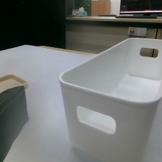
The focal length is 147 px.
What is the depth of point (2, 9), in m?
1.391
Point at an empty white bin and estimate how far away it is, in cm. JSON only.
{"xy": [117, 91], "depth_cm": 30.7}
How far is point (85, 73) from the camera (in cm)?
19.8
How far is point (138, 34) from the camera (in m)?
1.409
